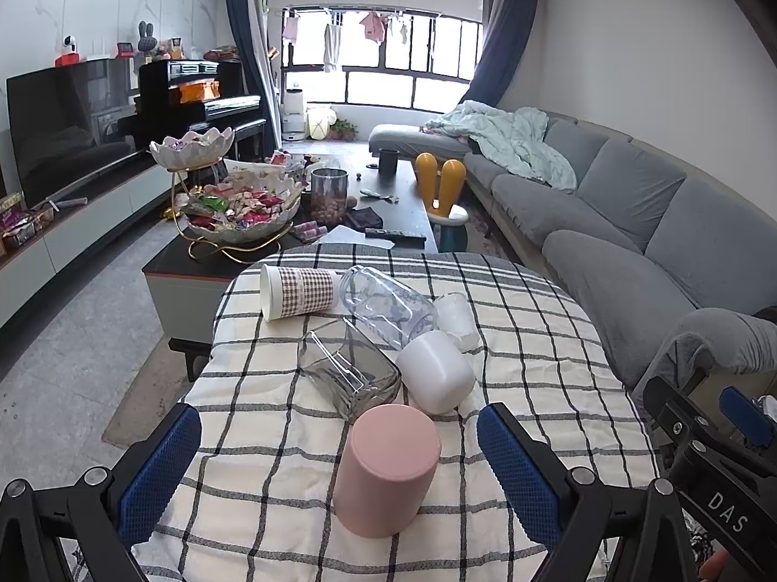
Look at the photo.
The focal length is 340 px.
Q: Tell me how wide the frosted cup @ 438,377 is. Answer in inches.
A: 2.6 in
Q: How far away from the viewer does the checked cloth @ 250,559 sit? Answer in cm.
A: 20.5 cm
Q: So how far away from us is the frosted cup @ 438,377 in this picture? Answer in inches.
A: 12.1 in
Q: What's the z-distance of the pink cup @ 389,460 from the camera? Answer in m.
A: 0.183 m
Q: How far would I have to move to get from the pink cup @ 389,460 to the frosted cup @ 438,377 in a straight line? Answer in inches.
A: 5.6 in
